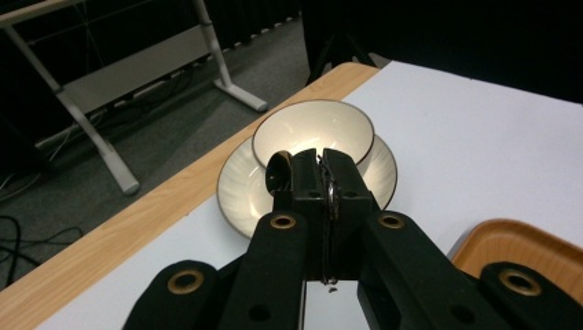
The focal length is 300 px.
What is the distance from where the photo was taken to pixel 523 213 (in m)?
0.262

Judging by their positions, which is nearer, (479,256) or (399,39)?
(479,256)

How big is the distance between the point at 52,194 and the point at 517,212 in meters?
1.722

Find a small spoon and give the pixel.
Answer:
(278, 172)

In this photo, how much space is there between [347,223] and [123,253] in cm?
32.8

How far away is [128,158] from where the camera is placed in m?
1.458

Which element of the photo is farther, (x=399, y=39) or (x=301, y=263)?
(x=399, y=39)

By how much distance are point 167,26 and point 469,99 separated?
65.29 inches

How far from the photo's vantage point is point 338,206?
81 millimetres

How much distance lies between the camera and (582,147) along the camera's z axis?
0.992 feet

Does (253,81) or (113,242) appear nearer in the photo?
(113,242)

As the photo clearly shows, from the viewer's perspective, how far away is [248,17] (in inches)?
85.46

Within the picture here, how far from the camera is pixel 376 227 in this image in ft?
0.233

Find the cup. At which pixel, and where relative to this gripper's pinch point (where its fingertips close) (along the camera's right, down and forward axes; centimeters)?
[312, 129], offset (1.4, -4.4, 20.6)

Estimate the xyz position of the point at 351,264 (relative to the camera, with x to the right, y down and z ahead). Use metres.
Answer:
(0.017, 0.028, 0.084)

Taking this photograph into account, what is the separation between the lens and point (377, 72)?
0.508m

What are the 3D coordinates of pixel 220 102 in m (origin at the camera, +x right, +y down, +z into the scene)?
(-0.394, -0.353, 1.692)

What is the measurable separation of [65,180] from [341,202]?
1.750 meters

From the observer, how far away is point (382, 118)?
389 mm
